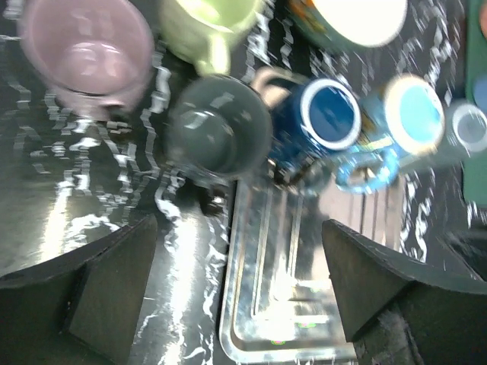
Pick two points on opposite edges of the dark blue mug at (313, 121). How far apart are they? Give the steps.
Actual size ≈ 8.0 cm
Edges: (312, 79), (315, 159)
Apparent size = sqrt((315 - 312)^2 + (159 - 79)^2) = 80 px
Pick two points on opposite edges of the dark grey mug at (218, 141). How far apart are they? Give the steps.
Actual size ≈ 8.5 cm
Edges: (176, 104), (251, 169)
Apparent size = sqrt((251 - 176)^2 + (169 - 104)^2) = 99 px
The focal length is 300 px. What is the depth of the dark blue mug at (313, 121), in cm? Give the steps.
Distance from the camera = focal length * actual size / apparent size = 300 * 8.0 / 80 = 30.0 cm
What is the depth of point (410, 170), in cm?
41.3
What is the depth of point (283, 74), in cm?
37.1
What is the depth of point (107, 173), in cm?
29.6
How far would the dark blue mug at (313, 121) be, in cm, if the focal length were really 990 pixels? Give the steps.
Distance from the camera = focal length * actual size / apparent size = 990 * 8.0 / 80 = 99.0 cm
